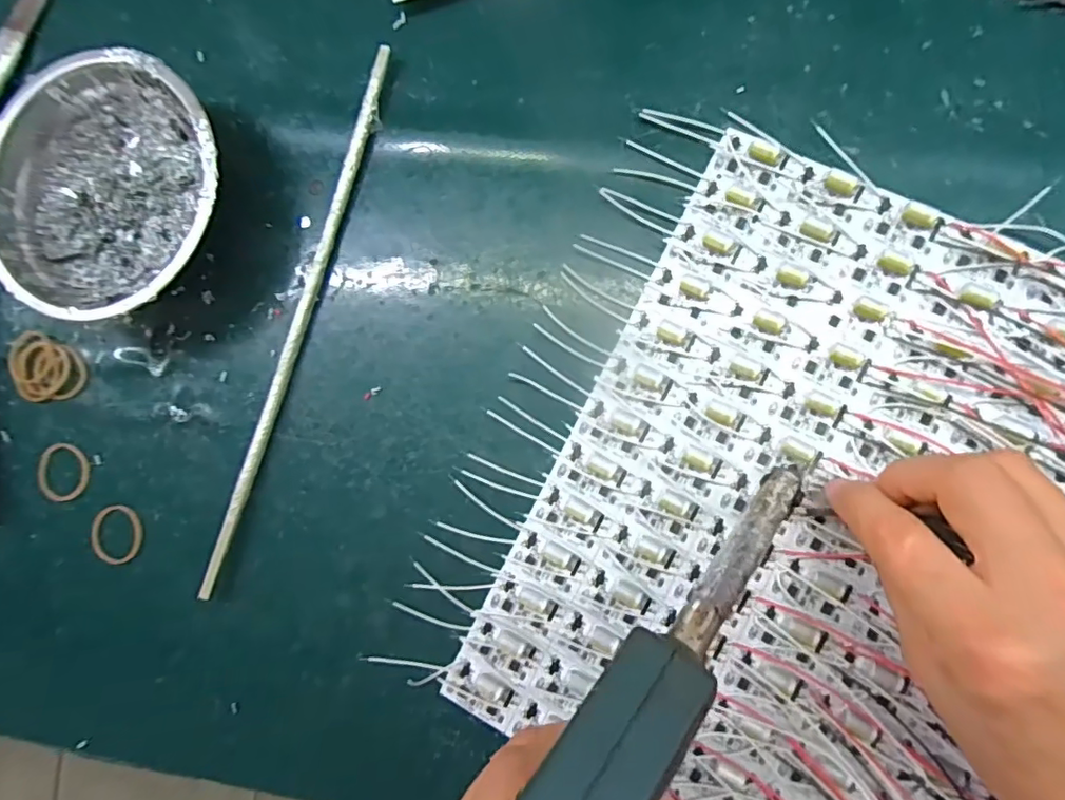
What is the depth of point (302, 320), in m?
0.292
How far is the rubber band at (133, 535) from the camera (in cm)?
31.0
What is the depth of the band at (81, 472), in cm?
31.9
